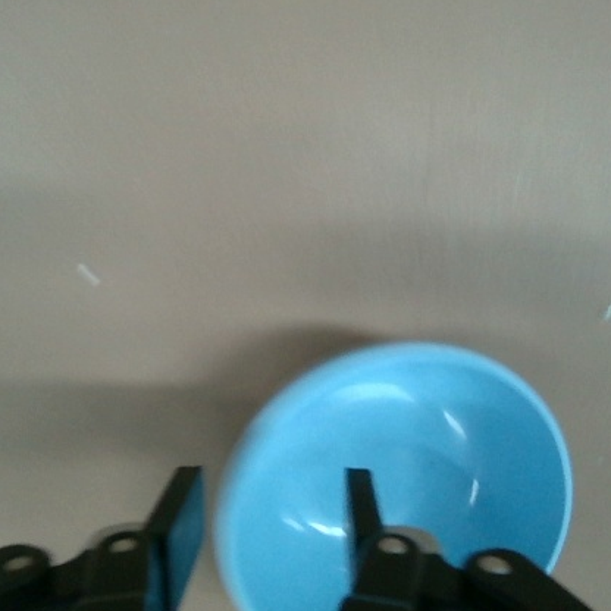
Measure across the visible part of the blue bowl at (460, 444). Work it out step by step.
Physical size ~ 13.0 cm
Edge pixels: (217, 545), (556, 423)
Size in the image = sqrt((556 - 217)**2 + (545 - 423)**2) = 360 px
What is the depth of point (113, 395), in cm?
22.5
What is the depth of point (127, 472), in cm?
23.2
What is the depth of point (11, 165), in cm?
20.2
